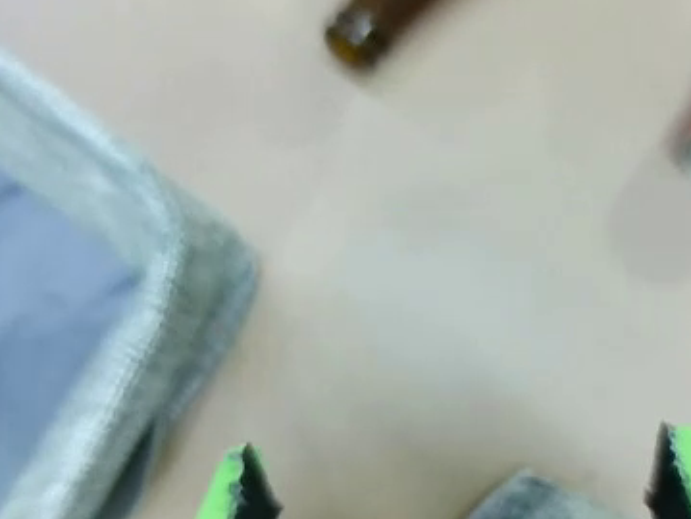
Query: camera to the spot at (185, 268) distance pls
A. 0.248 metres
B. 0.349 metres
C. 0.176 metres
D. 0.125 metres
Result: C.
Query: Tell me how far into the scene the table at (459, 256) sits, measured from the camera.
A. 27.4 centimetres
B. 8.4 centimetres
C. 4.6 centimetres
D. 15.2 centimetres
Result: A.
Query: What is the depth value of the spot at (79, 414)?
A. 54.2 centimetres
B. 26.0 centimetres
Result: B.
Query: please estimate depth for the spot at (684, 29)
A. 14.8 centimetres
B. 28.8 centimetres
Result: B.
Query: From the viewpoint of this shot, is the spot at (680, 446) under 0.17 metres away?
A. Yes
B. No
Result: A.
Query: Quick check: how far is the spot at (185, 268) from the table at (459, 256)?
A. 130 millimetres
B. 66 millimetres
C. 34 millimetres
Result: A.
